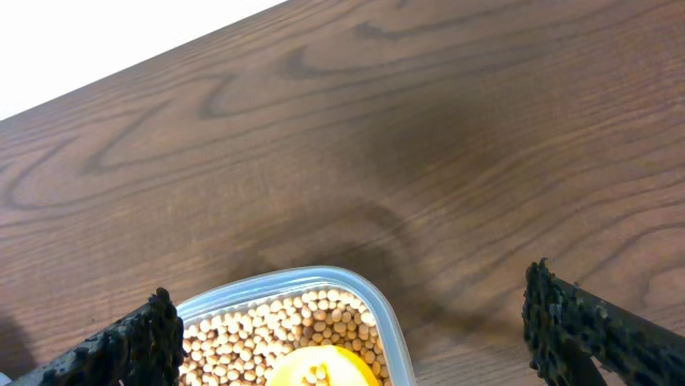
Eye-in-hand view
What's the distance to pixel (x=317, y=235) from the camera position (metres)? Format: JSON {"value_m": 0.277}
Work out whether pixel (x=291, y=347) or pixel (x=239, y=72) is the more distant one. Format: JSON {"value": "pixel (x=239, y=72)"}
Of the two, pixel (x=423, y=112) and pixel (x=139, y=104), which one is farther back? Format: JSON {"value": "pixel (x=139, y=104)"}
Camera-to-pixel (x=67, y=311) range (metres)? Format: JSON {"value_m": 0.309}
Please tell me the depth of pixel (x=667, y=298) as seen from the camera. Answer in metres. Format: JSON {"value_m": 0.214}
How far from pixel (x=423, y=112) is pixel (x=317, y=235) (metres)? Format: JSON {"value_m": 0.133}
